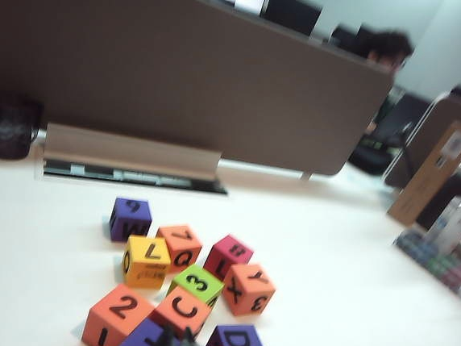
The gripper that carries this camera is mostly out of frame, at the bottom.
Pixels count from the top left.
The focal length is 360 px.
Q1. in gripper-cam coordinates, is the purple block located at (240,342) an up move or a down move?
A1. down

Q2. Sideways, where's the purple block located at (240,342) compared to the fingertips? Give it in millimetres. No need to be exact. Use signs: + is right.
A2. +39

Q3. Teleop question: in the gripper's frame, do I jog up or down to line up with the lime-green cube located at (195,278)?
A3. down

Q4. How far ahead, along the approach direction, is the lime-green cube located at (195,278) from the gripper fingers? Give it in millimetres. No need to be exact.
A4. 294

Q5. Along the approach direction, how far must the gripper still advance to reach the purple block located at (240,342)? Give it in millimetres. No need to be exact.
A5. 215

